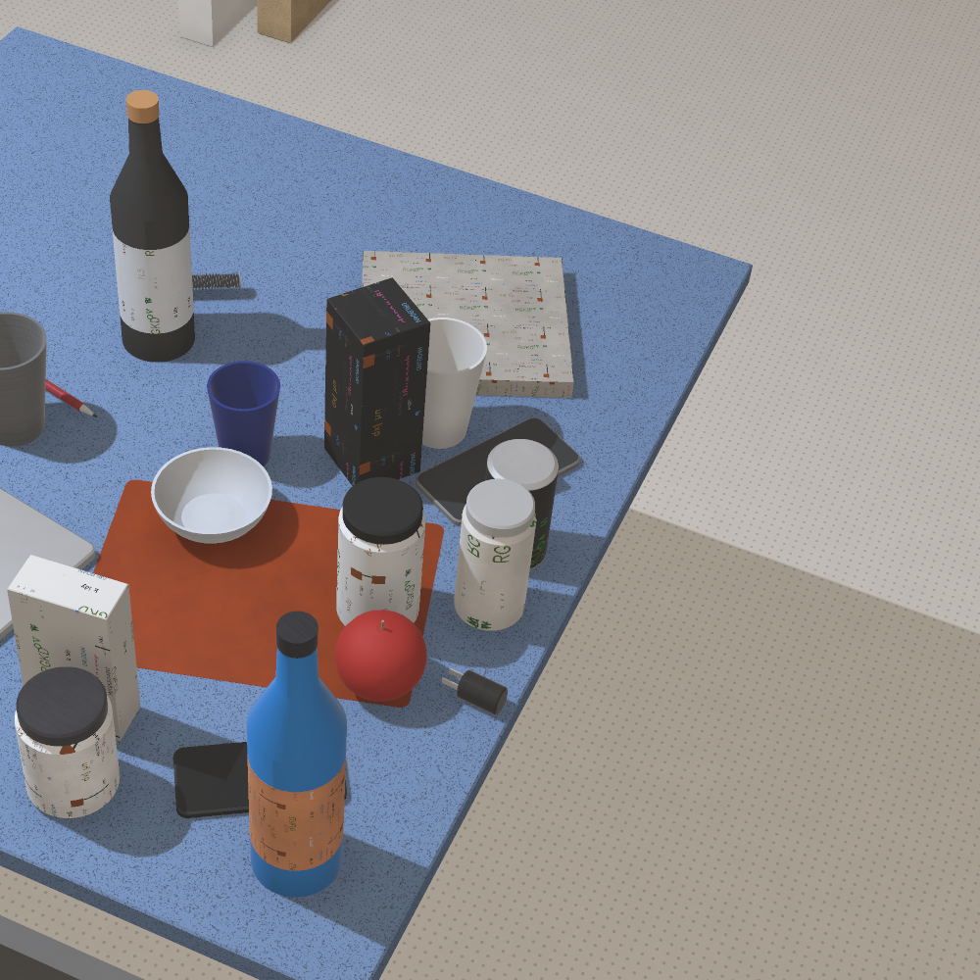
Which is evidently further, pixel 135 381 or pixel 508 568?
pixel 135 381

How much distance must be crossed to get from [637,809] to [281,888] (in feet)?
4.105

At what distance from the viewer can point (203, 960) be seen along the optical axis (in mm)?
2499

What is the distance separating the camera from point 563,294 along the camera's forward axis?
6.736 feet

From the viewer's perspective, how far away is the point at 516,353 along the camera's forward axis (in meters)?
1.982

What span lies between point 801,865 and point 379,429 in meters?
1.182

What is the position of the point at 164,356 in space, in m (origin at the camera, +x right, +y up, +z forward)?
(-0.339, 0.139, 1.961)

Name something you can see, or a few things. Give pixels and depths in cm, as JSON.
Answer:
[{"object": "cup", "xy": [244, 407], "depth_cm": 187.1}, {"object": "jar", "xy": [495, 555], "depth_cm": 166.6}]

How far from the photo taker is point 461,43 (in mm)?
4040

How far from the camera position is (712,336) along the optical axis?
6.762ft

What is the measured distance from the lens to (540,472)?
5.661 feet

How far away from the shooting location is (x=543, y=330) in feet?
6.593

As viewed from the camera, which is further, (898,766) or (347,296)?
(898,766)

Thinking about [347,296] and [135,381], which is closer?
[347,296]

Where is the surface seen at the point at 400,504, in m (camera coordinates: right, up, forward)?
(-0.079, -0.012, 1.653)

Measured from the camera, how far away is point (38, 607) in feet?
5.022

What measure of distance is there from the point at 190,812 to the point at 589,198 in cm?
232.5

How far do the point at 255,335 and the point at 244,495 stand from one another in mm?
244
